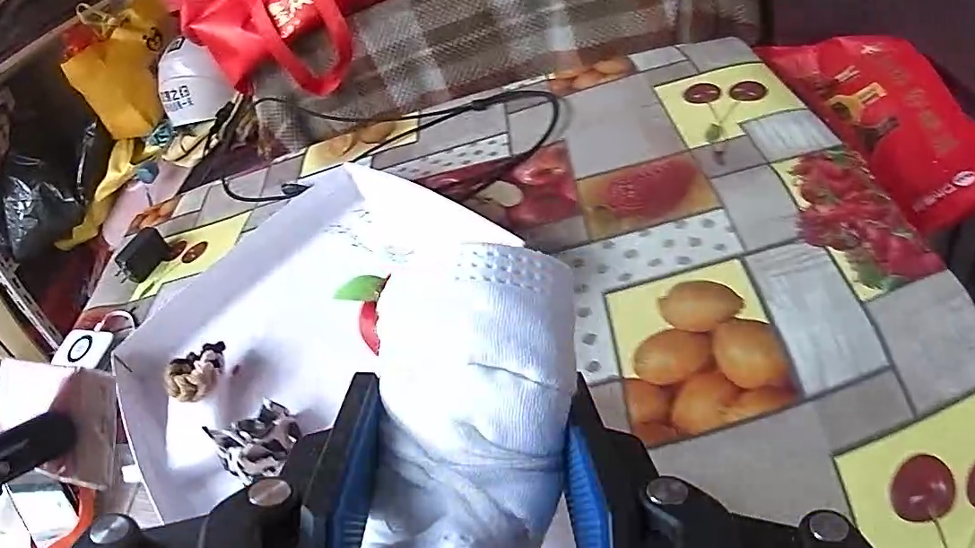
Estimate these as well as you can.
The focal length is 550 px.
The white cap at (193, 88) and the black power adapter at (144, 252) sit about 38 cm from each other.
